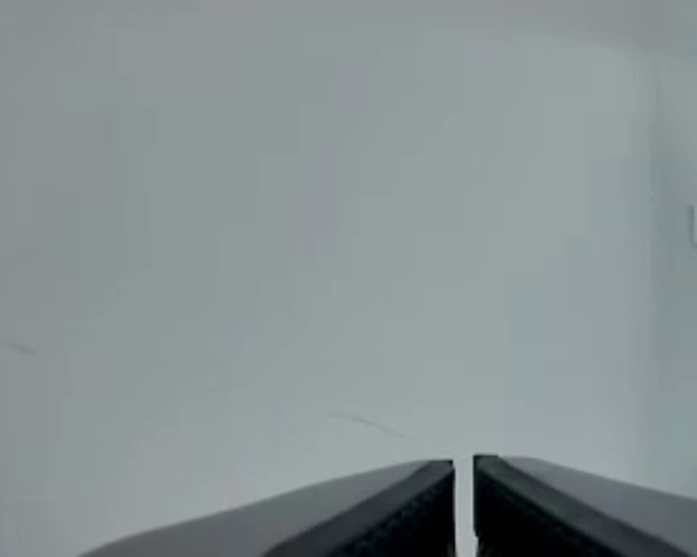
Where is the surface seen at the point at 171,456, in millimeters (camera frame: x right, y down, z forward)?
(-214, 202, 434)

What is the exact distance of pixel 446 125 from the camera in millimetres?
534

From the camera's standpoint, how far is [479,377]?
0.474 m

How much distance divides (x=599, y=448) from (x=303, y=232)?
20.79 inches

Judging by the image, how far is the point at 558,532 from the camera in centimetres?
5.8

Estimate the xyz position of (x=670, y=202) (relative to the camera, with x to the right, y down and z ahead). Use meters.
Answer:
(0.600, -0.152, 0.552)

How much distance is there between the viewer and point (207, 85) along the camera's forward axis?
51.6cm

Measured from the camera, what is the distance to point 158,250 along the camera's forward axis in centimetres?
47.4

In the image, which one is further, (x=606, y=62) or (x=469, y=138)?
(x=606, y=62)

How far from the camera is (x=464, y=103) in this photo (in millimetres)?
544

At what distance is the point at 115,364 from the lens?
0.447 meters

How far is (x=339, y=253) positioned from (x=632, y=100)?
0.660 metres

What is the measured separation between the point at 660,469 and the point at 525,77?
2.392ft

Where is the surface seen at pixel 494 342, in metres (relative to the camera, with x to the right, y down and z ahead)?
(0.192, 0.087, 0.483)

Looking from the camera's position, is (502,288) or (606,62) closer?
(502,288)

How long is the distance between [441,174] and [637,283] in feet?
1.251

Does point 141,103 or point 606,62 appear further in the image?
point 606,62

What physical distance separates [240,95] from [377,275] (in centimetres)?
31.3

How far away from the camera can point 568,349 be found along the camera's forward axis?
1.602 ft

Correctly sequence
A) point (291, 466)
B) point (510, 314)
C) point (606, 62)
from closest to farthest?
1. point (291, 466)
2. point (510, 314)
3. point (606, 62)

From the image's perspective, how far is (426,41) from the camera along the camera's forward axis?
55.9 cm

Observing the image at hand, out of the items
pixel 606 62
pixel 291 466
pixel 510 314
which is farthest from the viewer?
pixel 606 62

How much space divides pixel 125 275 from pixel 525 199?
0.546m
